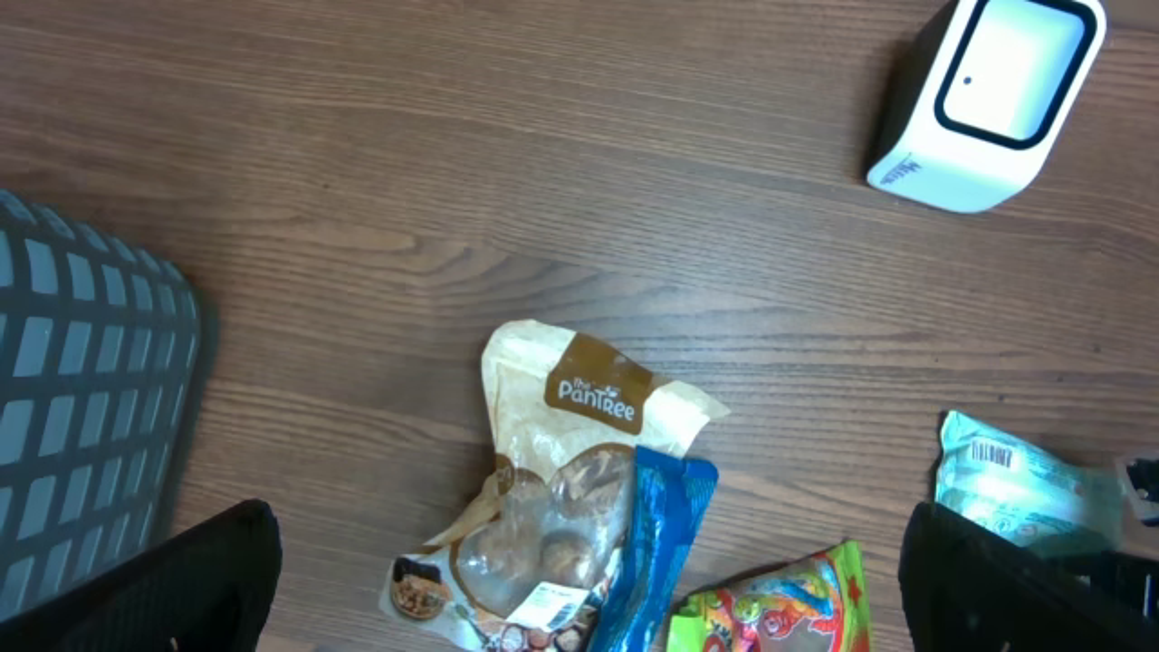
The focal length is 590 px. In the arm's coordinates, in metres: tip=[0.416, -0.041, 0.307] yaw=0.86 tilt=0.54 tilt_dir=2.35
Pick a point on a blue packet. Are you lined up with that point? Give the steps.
Blue packet: at (674, 480)
Where the gripper would land: (557, 420)
Gap right in the image ≈ 0.077 m
Gap up in the image ≈ -0.039 m
Image right, in the arm's axes = (cos(yaw), sin(yaw)) = (cos(0.86), sin(0.86)) = (0.652, 0.758)
Image up, in the arm's axes = (-sin(yaw), cos(yaw)) = (-0.758, 0.652)
Move = gap right · image right + gap up · image up = 0.077 · (0.652, 0.758) + (-0.039) · (-0.758, 0.652) = (0.080, 0.033) m
Target = tip + move = (0.416, -0.041) + (0.080, 0.033) = (0.496, -0.008) m
Length of the move = √(0.080² + 0.033²) = 0.087 m
Lined up (within 0.02 m)? 0.087 ≥ 0.02, so no
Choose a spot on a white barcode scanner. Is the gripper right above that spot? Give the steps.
White barcode scanner: at (991, 73)
Where the gripper would land: (557, 420)
Gap right in the image ≈ 0.261 m
Gap up in the image ≈ 0.214 m
Image right, in the arm's axes = (cos(yaw), sin(yaw)) = (cos(0.86), sin(0.86)) = (0.652, 0.758)
Image up, in the arm's axes = (-sin(yaw), cos(yaw)) = (-0.758, 0.652)
Move = gap right · image right + gap up · image up = 0.261 · (0.652, 0.758) + 0.214 · (-0.758, 0.652) = (0.008, 0.337) m
Target = tip + move = (0.416, -0.041) + (0.008, 0.337) = (0.424, 0.296) m
Length of the move = √(0.008² + 0.337²) = 0.337 m
Lined up (within 0.02 m)? 0.337 ≥ 0.02, so no
